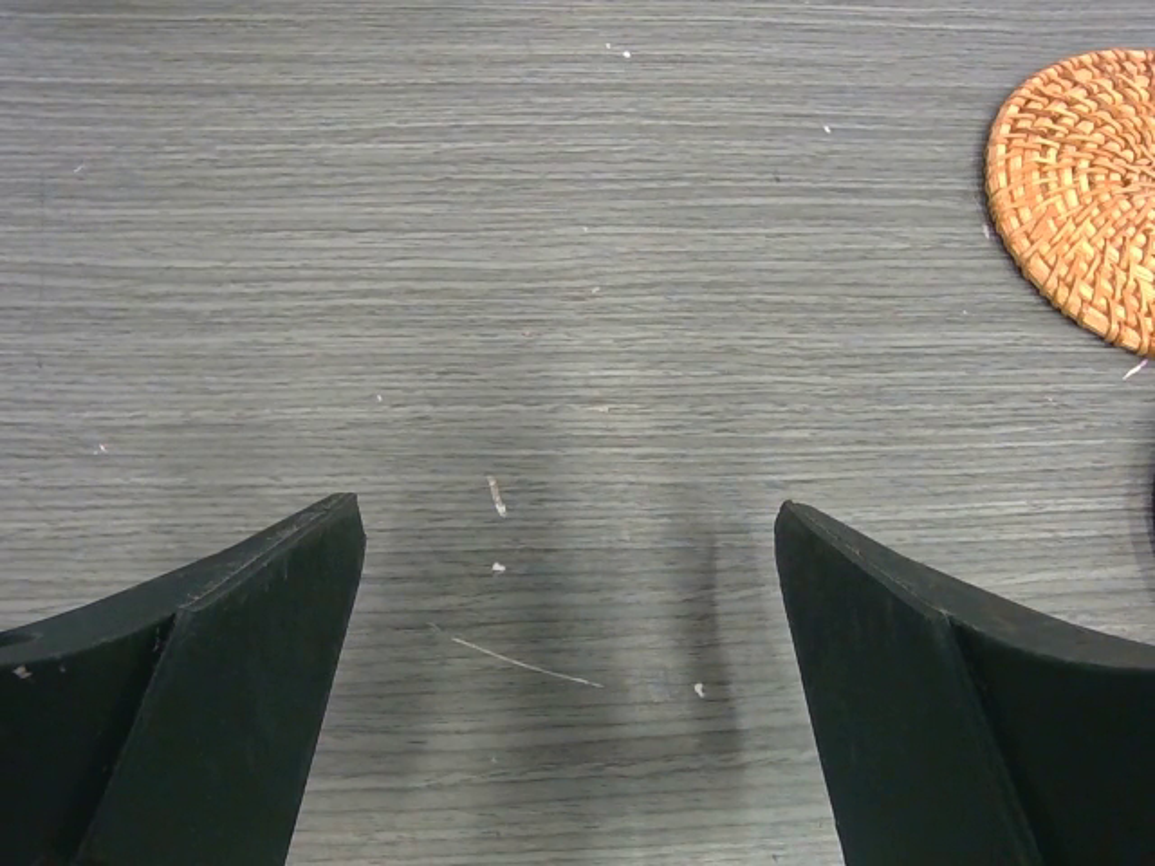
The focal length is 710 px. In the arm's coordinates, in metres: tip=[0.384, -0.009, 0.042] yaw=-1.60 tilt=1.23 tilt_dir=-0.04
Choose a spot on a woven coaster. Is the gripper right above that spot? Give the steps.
Woven coaster: at (1072, 134)
Where the gripper would land: (565, 541)
Offset right in the image ≈ 0.150 m
Offset up in the image ≈ 0.122 m
Image right, in the arm's axes = (cos(yaw), sin(yaw)) = (cos(-1.60), sin(-1.60)) = (-0.029, -1.000)
Image up, in the arm's axes = (-sin(yaw), cos(yaw)) = (1.000, -0.029)
Move = offset right * image right + offset up * image up = 0.150 * (-0.029, -1.000) + 0.122 * (1.000, -0.029) = (0.118, -0.154) m
Goal = tip + move = (0.384, -0.009) + (0.118, -0.154) = (0.502, -0.163) m
Distance to move = sqrt(0.118^2 + (-0.154)^2) = 0.194 m
Lined up (within 0.02 m)? 0.194 >= 0.02, so no
